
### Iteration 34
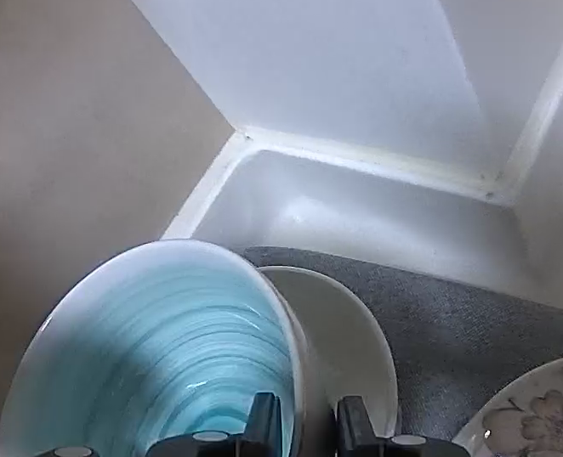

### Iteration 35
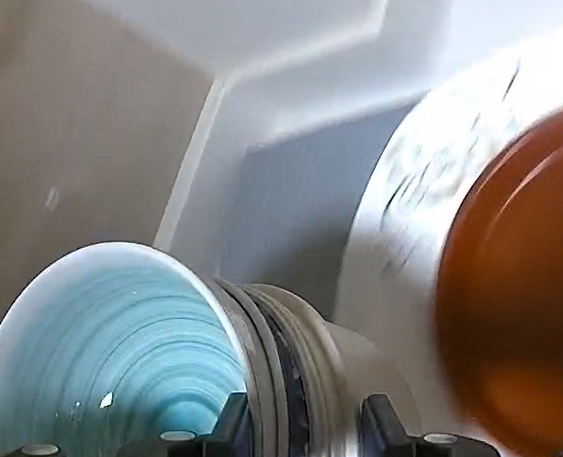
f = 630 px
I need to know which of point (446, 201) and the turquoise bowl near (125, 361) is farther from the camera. point (446, 201)
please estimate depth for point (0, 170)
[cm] around 36.6 cm
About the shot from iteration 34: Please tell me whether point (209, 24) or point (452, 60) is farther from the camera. point (209, 24)
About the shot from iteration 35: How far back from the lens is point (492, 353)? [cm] around 26.4 cm
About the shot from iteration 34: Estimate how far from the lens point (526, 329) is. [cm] around 24.1 cm
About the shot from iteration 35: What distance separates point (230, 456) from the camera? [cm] around 10.2 cm
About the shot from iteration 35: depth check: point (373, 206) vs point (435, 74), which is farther point (435, 74)
